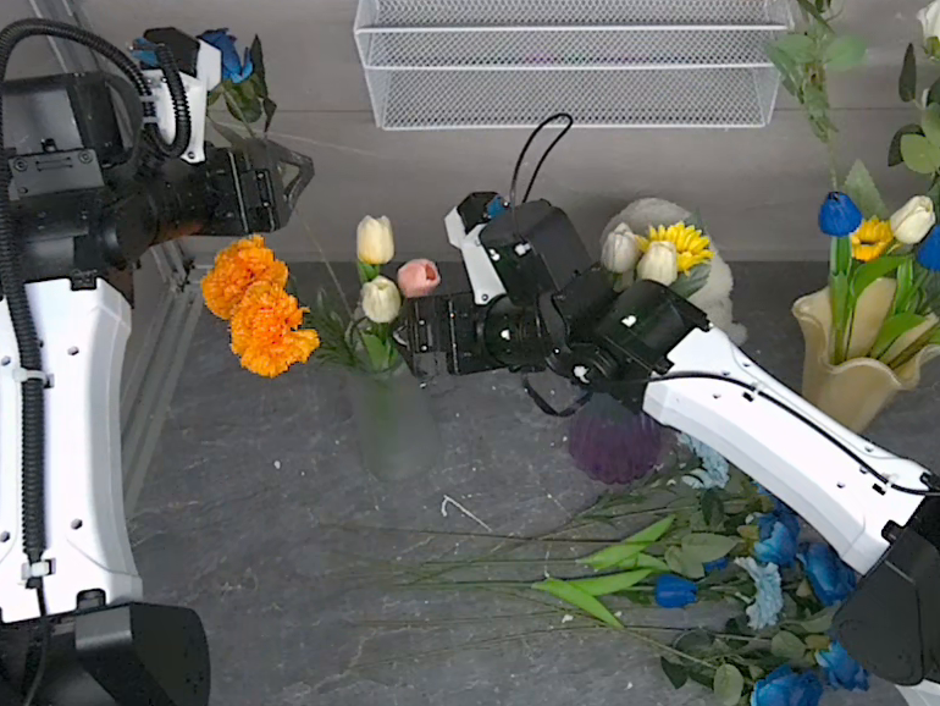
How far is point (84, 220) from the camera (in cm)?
49.8
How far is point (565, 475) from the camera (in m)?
1.017
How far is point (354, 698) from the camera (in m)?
0.864
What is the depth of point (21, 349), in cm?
46.9
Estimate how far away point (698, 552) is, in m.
0.919
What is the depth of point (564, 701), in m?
0.861
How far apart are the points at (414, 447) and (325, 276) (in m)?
0.247
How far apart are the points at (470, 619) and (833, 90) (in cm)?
63.4
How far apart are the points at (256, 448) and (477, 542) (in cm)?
29.2
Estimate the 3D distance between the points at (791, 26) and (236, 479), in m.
0.771
